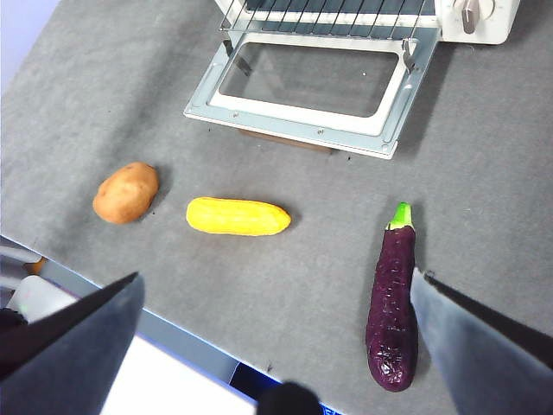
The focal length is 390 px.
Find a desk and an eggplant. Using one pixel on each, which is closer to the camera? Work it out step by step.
Desk: at (328, 260), depth: about 42.5 cm
Eggplant: at (394, 313), depth: about 35.0 cm
Compare the depths: 35.0 < 42.5
Closer: eggplant
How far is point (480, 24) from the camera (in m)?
0.391
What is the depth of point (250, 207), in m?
0.443
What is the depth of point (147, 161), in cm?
58.0
